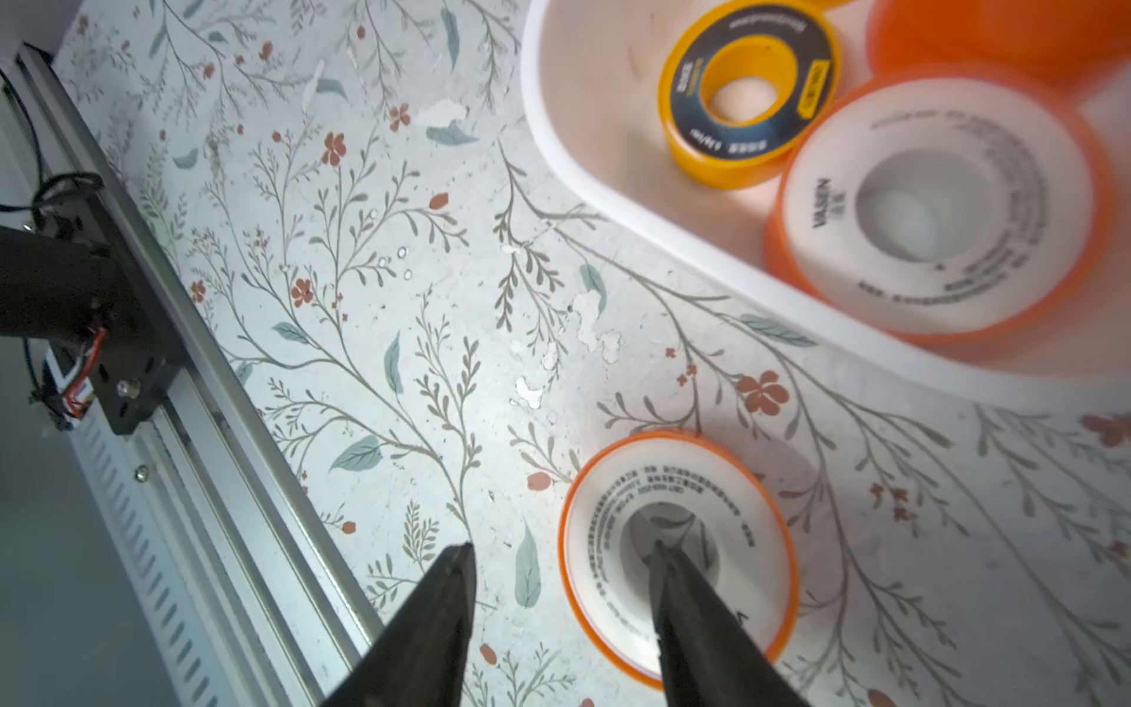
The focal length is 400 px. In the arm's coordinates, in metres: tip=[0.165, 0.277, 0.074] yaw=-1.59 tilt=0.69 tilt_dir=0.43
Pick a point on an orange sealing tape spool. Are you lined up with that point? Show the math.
Orange sealing tape spool: at (665, 487)
Spot straight below the gripper: (602, 528)
Error right in the image ≈ 0.021 m
Error up in the image ≈ 0.013 m
Image right, in the arm's axes = (cos(yaw), sin(yaw)) = (cos(-1.59), sin(-1.59)) = (-0.019, -1.000)
Image up, in the arm's axes = (-sin(yaw), cos(yaw)) = (1.000, -0.019)
Move = error right * image right + error up * image up = 0.021 * (-0.019, -1.000) + 0.013 * (1.000, -0.019) = (0.013, -0.021) m
Target = tip + move = (0.165, 0.277) + (0.013, -0.021) = (0.178, 0.256) m
Distance to move = sqrt(0.013^2 + (-0.021)^2) = 0.025 m
Lined up (within 0.02 m)? 0.025 >= 0.02, so no
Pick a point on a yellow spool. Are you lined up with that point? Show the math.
Yellow spool: at (771, 42)
Spot straight below the gripper: (602, 528)
Error right in the image ≈ 0.059 m
Error up in the image ≈ 0.147 m
Image right, in the arm's axes = (cos(yaw), sin(yaw)) = (cos(-1.59), sin(-1.59)) = (-0.019, -1.000)
Image up, in the arm's axes = (-sin(yaw), cos(yaw)) = (1.000, -0.019)
Move = error right * image right + error up * image up = 0.059 * (-0.019, -1.000) + 0.147 * (1.000, -0.019) = (0.146, -0.062) m
Target = tip + move = (0.165, 0.277) + (0.146, -0.062) = (0.311, 0.215) m
Distance to move = sqrt(0.146^2 + (-0.062)^2) = 0.159 m
Lined up (within 0.02 m)? 0.159 >= 0.02, so no
